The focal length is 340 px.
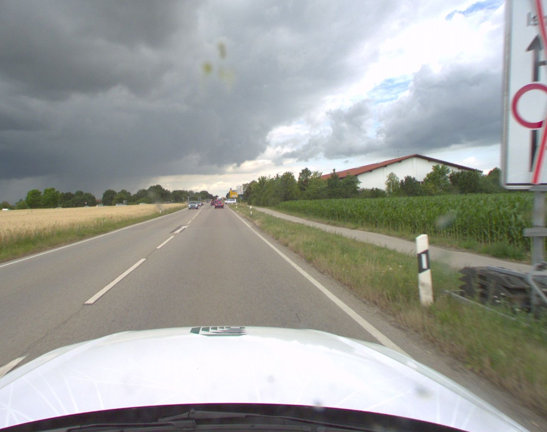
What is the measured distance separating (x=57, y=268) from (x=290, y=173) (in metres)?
57.1

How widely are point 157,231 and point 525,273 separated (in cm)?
1475

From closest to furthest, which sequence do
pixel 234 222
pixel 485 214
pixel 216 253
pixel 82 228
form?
pixel 216 253 < pixel 485 214 < pixel 82 228 < pixel 234 222

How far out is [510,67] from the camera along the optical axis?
3897mm

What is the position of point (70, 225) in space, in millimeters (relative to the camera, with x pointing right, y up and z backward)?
(-11100, -546, -16759)

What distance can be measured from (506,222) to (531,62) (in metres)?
10.8

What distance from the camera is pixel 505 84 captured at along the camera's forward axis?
393cm

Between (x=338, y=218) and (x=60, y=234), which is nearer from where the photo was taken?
(x=60, y=234)

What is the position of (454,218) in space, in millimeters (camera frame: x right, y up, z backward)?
(6843, -61, -14629)

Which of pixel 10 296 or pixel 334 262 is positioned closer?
pixel 10 296

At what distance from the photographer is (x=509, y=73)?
392 cm

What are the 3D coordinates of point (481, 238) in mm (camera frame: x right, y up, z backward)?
(7184, -758, -13558)

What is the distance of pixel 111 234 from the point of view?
16.3 metres

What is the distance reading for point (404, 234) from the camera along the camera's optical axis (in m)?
15.8

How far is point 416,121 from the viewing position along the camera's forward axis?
4374 millimetres

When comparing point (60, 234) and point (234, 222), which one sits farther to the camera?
point (234, 222)

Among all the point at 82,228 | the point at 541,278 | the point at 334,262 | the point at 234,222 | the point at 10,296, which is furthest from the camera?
the point at 234,222

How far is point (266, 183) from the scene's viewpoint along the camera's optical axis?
79.6m

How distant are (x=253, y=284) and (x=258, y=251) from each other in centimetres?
404

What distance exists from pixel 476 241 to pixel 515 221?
1.27 meters

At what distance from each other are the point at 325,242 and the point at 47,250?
9402 millimetres

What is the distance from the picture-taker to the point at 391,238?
15182mm

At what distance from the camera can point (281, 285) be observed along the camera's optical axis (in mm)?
6202
